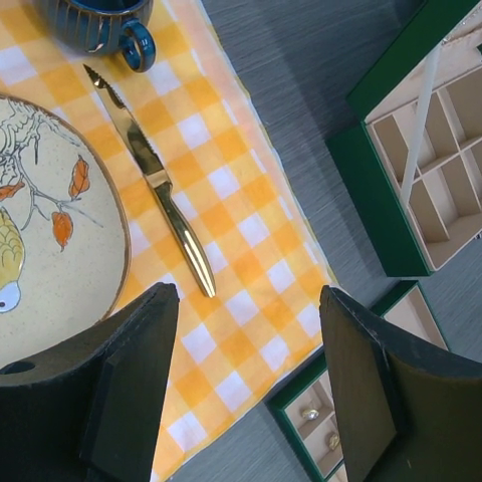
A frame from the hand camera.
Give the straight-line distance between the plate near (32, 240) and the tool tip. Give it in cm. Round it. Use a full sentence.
The gap from the gripper tips to the plate near (32, 240) is around 21 cm.

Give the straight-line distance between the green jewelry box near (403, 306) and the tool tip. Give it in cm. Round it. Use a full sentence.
The gap from the gripper tips to the green jewelry box near (403, 306) is around 35 cm.

